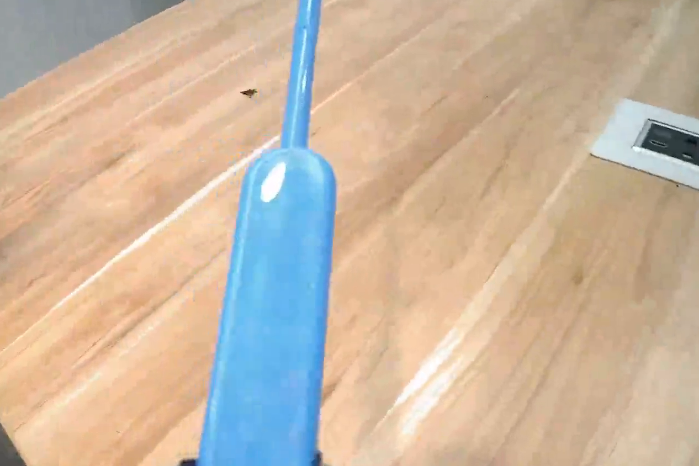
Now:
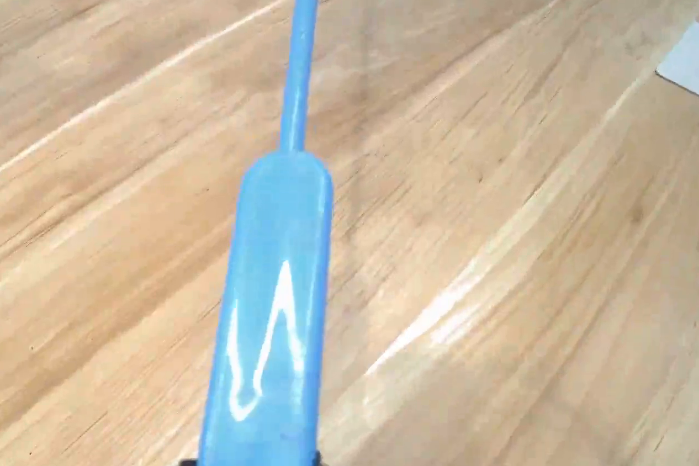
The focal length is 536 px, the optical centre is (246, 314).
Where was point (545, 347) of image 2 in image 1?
[512, 390]
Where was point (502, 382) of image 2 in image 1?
[481, 420]
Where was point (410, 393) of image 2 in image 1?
[412, 436]
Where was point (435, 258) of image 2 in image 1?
[420, 332]
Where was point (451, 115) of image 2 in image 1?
[422, 219]
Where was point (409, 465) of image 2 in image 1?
out of view
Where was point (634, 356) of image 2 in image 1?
[584, 388]
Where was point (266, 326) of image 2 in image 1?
moved
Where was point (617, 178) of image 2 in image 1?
[560, 250]
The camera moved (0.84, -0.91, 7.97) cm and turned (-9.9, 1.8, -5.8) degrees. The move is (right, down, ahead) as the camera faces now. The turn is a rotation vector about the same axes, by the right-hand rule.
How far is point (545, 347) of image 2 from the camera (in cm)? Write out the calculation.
Match in image 1: (512, 390)
Lens distortion: too large to triangulate
Estimated depth: about 23.2 cm
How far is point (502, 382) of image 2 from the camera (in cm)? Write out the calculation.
Match in image 1: (481, 420)
Lens distortion: small
With the camera's turn undone = (481, 420) rotated by (9.9, -1.8, 5.8) degrees = (449, 347)
Parallax in x = 449 - 502 = -53 px
Pixels from centre = 449 - 246 = 203 px
Depth = (focal length * move right - pixels from centre * move ahead) / parallax = (536 * 0.84 - 203 * 7.97) / (-53) = (450.24 - 1617.91) / (-53) = -1167.67 / (-53) = 22.0 cm
